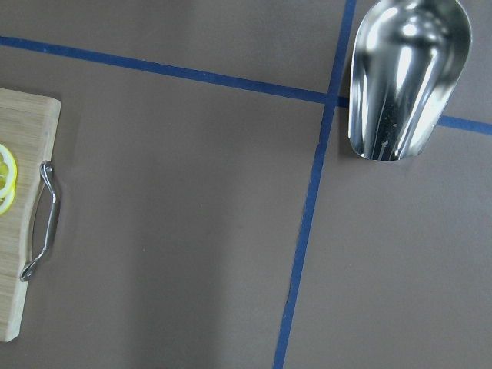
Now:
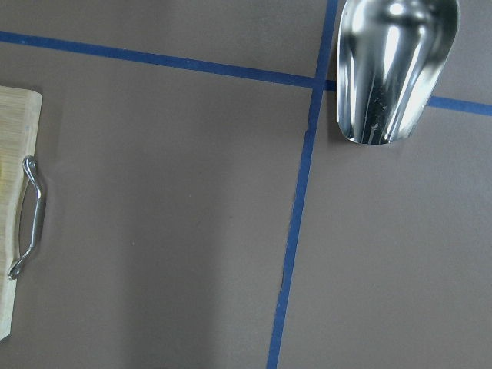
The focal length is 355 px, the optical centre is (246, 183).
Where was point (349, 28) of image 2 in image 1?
[363, 47]
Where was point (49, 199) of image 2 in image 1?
[63, 203]
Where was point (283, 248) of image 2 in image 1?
[291, 260]
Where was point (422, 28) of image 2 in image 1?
[434, 50]
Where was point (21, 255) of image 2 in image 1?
[34, 258]
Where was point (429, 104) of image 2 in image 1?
[439, 124]
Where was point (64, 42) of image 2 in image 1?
[84, 52]
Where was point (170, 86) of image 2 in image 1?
[186, 97]
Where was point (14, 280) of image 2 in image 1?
[26, 282]
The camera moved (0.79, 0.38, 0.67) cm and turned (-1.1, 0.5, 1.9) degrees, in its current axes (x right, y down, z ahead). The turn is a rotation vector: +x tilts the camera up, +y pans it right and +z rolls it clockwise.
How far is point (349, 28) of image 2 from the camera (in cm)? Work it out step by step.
Match in image 1: (363, 47)
Lens distortion: small
With the camera's turn undone = (363, 47) rotated by (1.1, -0.5, -1.9) degrees = (356, 36)
Shift in y = 36 - 28 = 8 px, too small to triangulate
Depth by eye ≈ 31.1 cm
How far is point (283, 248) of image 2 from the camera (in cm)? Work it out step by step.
Match in image 1: (291, 260)
Lens distortion: small
With the camera's turn undone = (291, 260) rotated by (1.1, -0.5, -1.9) degrees = (290, 251)
Shift in x = 290 - 283 = 7 px, too small to triangulate
Depth by eye ≈ 34.5 cm
